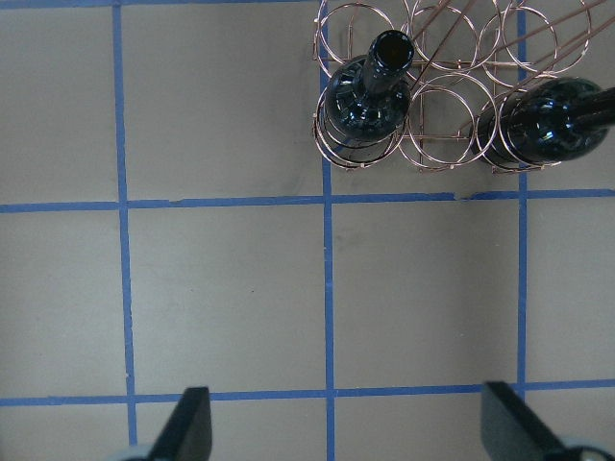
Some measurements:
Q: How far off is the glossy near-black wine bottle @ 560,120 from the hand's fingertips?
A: It's 0.312 m.
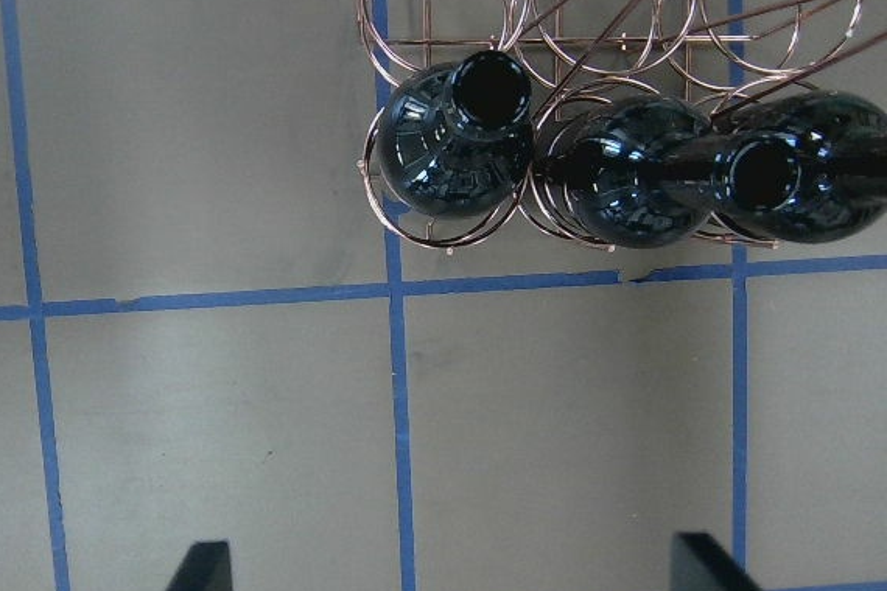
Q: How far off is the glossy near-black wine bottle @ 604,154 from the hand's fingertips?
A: It's 0.216 m.
